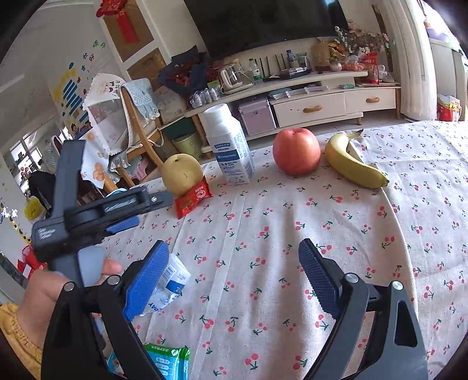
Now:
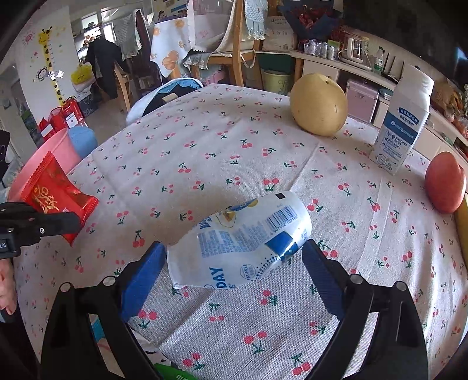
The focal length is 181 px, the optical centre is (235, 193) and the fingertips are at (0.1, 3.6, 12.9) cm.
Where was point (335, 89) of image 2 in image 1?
[182, 162]
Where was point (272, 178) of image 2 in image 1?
[168, 238]
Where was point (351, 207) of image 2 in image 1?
[213, 227]
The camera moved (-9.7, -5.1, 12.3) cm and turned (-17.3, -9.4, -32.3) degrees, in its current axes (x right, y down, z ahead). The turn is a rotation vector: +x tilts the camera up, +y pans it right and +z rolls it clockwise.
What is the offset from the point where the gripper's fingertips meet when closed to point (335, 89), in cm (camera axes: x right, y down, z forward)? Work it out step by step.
Match in image 1: (182, 162)
Lens distortion: too large to triangulate
Depth ≈ 16.3 cm
Right of the camera ≈ 11.9 cm
Down from the camera ≈ -12.4 cm
From the fingertips = (right, down, depth) - fingertips = (11.9, -12.4, 16.3) - (0.1, 3.6, 12.9) = (11.8, -16.0, 3.4) cm
Would closing now pinch that exact spot? no
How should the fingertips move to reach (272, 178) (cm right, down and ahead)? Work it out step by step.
Match in image 1: (168, 238)
Lens distortion: too large to triangulate
Depth ≈ 16.5 cm
Right of the camera = (x - centre x) * depth / focal length = (272 - 235) * 16.5 / 181 = 3.4 cm
Down from the camera = (y - centre y) * depth / focal length = (178 - 193) * 16.5 / 181 = -1.4 cm
From the fingertips = (right, down, depth) - fingertips = (3.4, -1.4, 16.5) - (0.1, 3.6, 12.9) = (3.3, -5.0, 3.6) cm
Would closing now pinch that exact spot? no
